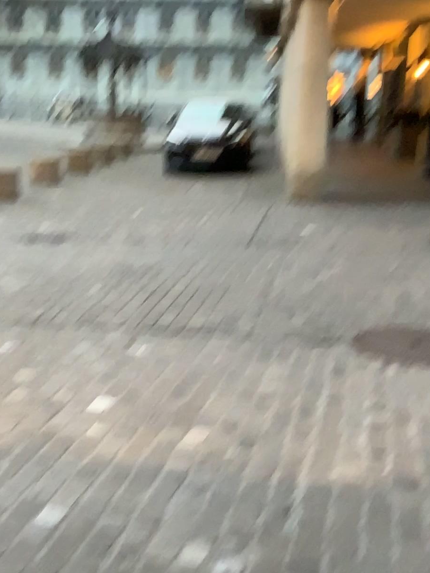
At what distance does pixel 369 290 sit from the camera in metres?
4.90

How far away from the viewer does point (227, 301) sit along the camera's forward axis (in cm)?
469

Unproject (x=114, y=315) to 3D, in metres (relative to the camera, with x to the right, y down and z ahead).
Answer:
(-0.60, 0.17, 4.49)

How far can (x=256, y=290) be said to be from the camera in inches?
191

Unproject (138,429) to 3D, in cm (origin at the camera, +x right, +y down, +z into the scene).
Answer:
(-32, 60, 314)

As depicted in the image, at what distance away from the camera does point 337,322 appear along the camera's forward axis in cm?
445

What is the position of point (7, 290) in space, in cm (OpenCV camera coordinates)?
(-132, 3, 477)

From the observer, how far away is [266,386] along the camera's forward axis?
3.61 m

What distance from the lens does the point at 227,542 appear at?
2.29 m

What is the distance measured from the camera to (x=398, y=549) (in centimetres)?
228

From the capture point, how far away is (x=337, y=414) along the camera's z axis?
3321 millimetres

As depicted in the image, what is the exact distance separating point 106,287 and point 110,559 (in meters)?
2.80

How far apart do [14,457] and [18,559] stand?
2.41ft

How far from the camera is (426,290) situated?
4925 mm
